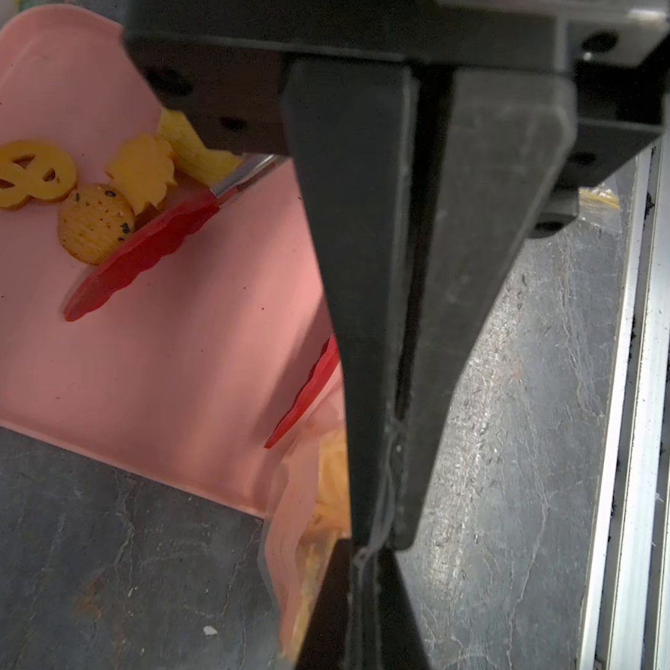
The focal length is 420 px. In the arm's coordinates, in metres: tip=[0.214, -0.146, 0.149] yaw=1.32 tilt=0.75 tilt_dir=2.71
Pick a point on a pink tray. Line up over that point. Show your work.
Pink tray: pixel (159, 386)
Where the gripper would land: (319, 496)
Gap right in the picture: about -0.087 m
Gap up in the picture: about 0.054 m
Picture right, in the arm's axes = (cos(yaw), sin(yaw)) = (cos(1.32), sin(1.32)) = (0.248, 0.969)
Picture up, in the arm's axes = (-sin(yaw), cos(yaw)) = (-0.969, 0.248)
Move = gap right * picture right + gap up * picture up = -0.087 * (0.248, 0.969) + 0.054 * (-0.969, 0.248) = (-0.074, -0.071) m
Target = tip + move = (0.214, -0.146) + (-0.074, -0.071) = (0.140, -0.217) m
Length of the move = sqrt((-0.074)^2 + (-0.071)^2) = 0.103 m
Lined up to begin with (within 0.02 m)? 0.103 >= 0.02, so no
